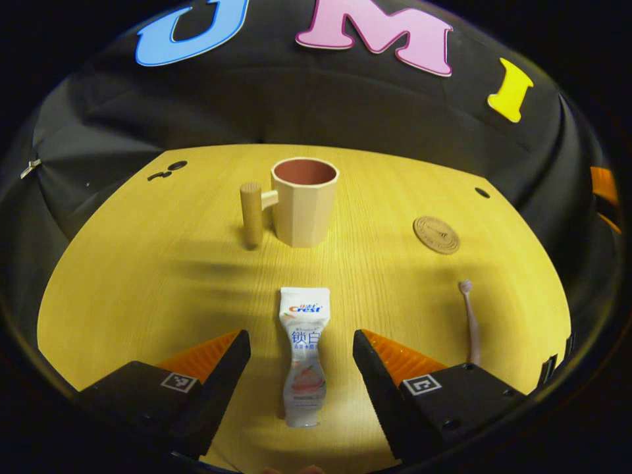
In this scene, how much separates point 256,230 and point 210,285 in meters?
0.09

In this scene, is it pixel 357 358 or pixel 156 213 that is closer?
pixel 357 358

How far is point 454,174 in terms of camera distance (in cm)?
49.8

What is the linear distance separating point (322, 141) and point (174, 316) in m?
0.53

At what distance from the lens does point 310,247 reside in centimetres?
26.9

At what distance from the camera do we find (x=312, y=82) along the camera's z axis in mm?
345

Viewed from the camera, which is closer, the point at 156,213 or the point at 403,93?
the point at 156,213

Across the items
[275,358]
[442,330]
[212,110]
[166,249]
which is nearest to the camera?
[275,358]

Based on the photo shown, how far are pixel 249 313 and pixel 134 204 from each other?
35.2cm

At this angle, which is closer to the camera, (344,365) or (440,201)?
(344,365)

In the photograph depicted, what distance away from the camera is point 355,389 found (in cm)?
14.6

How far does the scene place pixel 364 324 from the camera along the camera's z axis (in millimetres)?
199

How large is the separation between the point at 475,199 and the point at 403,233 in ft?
1.03

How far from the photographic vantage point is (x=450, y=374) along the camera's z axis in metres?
0.06

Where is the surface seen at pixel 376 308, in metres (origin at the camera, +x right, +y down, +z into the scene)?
(0.067, 0.089, 0.213)

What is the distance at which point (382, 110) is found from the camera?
40.0cm

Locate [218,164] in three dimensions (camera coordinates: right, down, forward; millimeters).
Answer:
(-220, -191, 420)

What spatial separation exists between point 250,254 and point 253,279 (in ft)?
0.13

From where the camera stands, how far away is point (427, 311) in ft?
0.69

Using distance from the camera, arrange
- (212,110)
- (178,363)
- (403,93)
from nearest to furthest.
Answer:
(178,363)
(403,93)
(212,110)

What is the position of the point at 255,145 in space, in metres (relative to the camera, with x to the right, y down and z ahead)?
(-0.161, -0.284, 0.505)

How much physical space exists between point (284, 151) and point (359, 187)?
228 mm

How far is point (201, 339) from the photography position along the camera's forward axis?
0.542 ft
